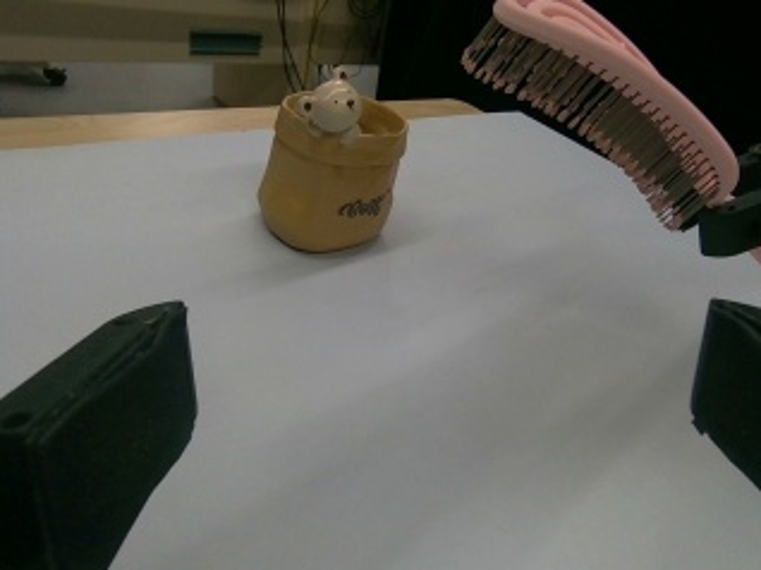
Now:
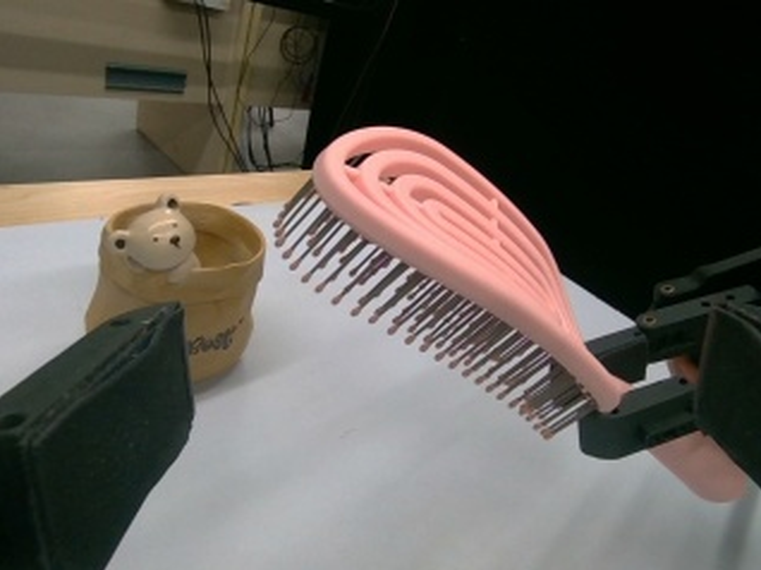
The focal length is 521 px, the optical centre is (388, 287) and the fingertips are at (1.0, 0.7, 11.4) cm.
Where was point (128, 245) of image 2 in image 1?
[313, 108]
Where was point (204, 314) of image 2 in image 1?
[362, 180]
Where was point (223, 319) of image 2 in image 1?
[376, 186]
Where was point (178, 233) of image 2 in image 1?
[352, 98]
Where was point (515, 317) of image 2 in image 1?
[665, 100]
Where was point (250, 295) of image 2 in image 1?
[394, 169]
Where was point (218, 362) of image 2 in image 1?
[369, 228]
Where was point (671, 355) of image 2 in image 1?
out of view
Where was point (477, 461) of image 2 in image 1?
[594, 306]
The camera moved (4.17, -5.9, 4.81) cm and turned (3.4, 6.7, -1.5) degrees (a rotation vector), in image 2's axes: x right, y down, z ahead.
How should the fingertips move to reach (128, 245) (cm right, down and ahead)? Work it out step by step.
In image 1: (313, 108)
Lens distortion: small
Corrected for the turn = (313, 108) rotated by (-3.4, -6.7, 1.5) degrees = (256, 136)
Disparity in x = 256 - 128 = 128 px
Pixels from centre = 256 - 388 = -132 px
Depth = (focal length · move right - pixels from centre · move ahead) / disparity = (521 · 4.17 - (-132) · 4.81) / 128 = (2172.57 - (-634.92)) / 128 = 2807.49 / 128 = 21.9 cm
Right of the camera = (x - centre x) · depth / focal length = (128 - 388) · 21.9 / 521 = -10.9 cm
Down from the camera = (y - centre y) · depth / focal length = (245 - 287) · 21.9 / 521 = -1.8 cm
From the fingertips = (right, down, depth) - fingertips = (-10.9, -1.8, 21.9) - (1.0, 0.7, 11.4) = (-11.9, -2.5, 10.5) cm
Would the fingertips close on that exact spot? no
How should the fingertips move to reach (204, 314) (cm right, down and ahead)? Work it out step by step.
In image 1: (362, 180)
Lens distortion: small
Corrected for the turn = (362, 180) rotated by (-3.4, -6.7, 1.5) degrees = (303, 209)
Disparity in y = 209 - 314 = -105 px
Pixels from centre = 209 - 287 = -78 px
Depth = (focal length · move down - pixels from centre · move ahead) / disparity = (521 · (-5.9) - (-78) · 4.81) / (-105) = (-3073.9 - (-375.18)) / (-105) = -2698.72 / (-105) = 25.7 cm
Right of the camera = (x - centre x) · depth / focal length = (204 - 388) · 25.7 / 521 = -9.1 cm
Down from the camera = (y - centre y) · depth / focal length = (314 - 287) · 25.7 / 521 = 1.3 cm
From the fingertips = (right, down, depth) - fingertips = (-9.1, 1.3, 25.7) - (1.0, 0.7, 11.4) = (-10.1, 0.6, 14.3) cm
Would the fingertips close on that exact spot? no
